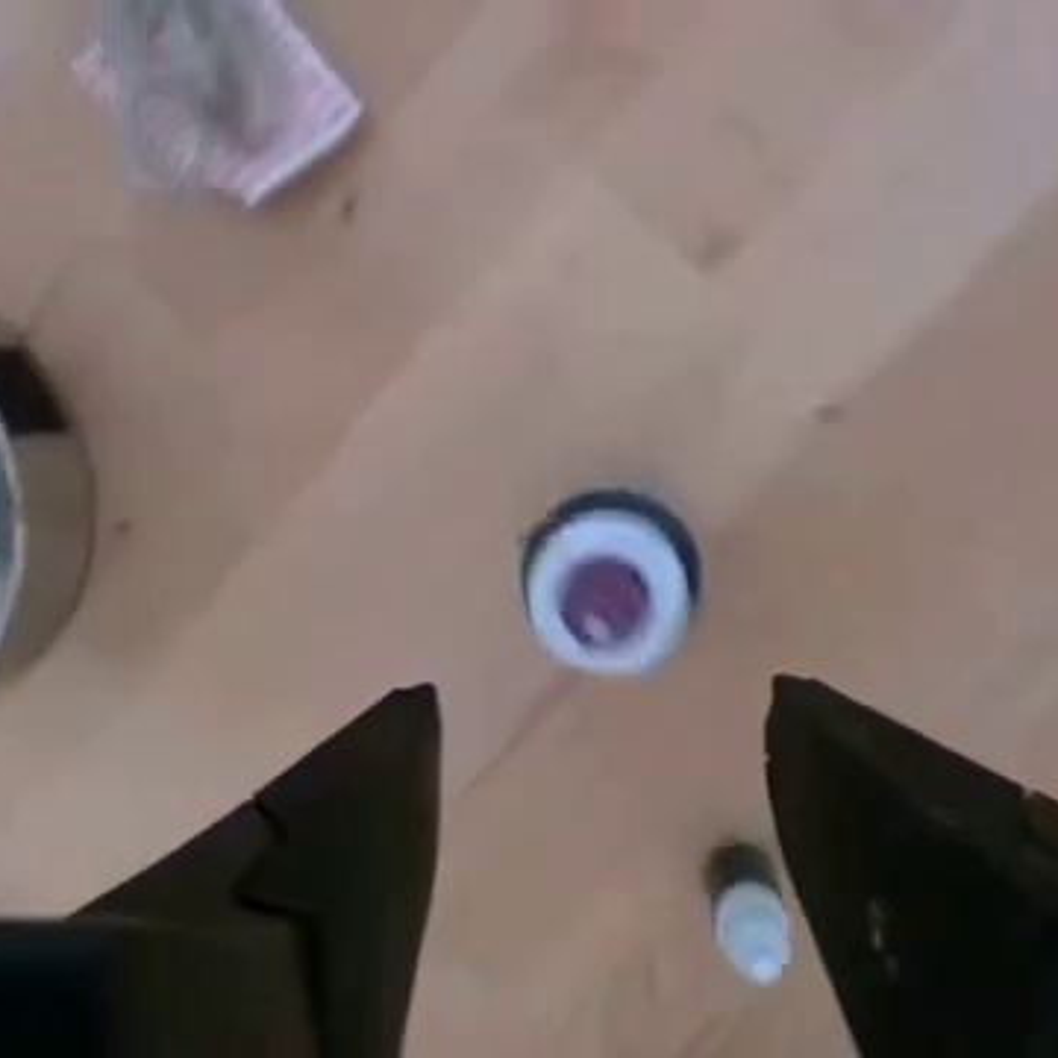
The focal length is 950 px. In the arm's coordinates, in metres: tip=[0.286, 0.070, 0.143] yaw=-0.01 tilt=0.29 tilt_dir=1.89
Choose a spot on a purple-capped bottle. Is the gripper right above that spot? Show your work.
Purple-capped bottle: pixel (609, 583)
Spot straight below the gripper: (601, 570)
Gap right in the image ~ 0.002 m
Gap up in the image ~ -0.003 m
Image right, in the arm's axes = (cos(yaw), sin(yaw)) = (cos(-0.01), sin(-0.01)) = (1.000, -0.010)
Image up, in the arm's axes = (-sin(yaw), cos(yaw)) = (0.010, 1.000)
Move = gap right * image right + gap up * image up = 0.002 * (1.000, -0.010) + (-0.003) * (0.010, 1.000) = (0.002, -0.003) m
Goal = tip + move = (0.286, 0.070) + (0.002, -0.003) = (0.288, 0.067) m
Length of the move = sqrt(0.002**2 + (-0.003)**2) = 0.004 m
Lined up (within 0.02 m)? 0.004 < 0.02, so yes
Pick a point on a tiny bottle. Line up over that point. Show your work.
Tiny bottle: pixel (747, 918)
Spot straight below the gripper: (601, 570)
Gap right in the image ~ 0.037 m
Gap up in the image ~ -0.087 m
Image right, in the arm's axes = (cos(yaw), sin(yaw)) = (cos(-0.01), sin(-0.01)) = (1.000, -0.010)
Image up, in the arm's axes = (-sin(yaw), cos(yaw)) = (0.010, 1.000)
Move = gap right * image right + gap up * image up = 0.037 * (1.000, -0.010) + (-0.087) * (0.010, 1.000) = (0.036, -0.087) m
Goal = tip + move = (0.286, 0.070) + (0.036, -0.087) = (0.322, -0.017) m
Length of the move = sqrt(0.036**2 + (-0.087)**2) = 0.094 m
Lined up to begin with (within 0.02 m)? 0.094 >= 0.02, so no
